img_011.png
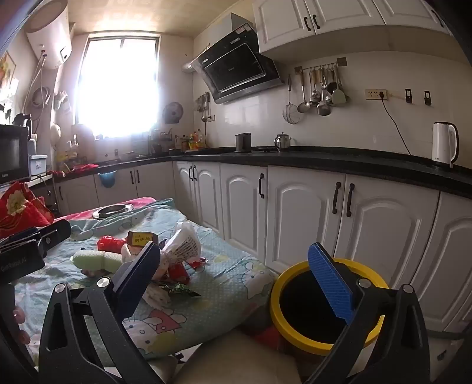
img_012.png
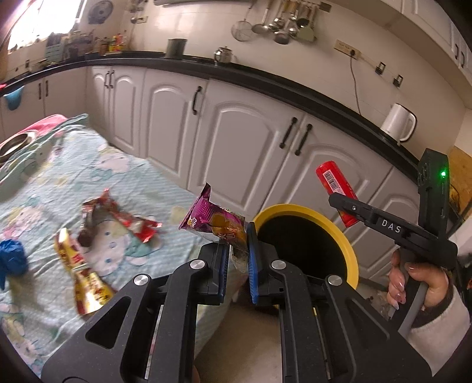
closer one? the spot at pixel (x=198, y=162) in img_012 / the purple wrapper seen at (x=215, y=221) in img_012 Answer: purple wrapper seen at (x=215, y=221) in img_012
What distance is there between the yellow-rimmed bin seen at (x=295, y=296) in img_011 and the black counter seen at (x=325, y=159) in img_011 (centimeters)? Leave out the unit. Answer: 49
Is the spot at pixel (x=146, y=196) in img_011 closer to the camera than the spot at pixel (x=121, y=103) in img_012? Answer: no
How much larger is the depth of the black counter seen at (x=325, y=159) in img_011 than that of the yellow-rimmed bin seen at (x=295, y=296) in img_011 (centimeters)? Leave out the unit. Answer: 24
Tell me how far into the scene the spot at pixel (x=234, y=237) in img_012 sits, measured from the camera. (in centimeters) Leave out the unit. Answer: 10
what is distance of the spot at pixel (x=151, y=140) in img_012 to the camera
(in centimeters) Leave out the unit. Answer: 92
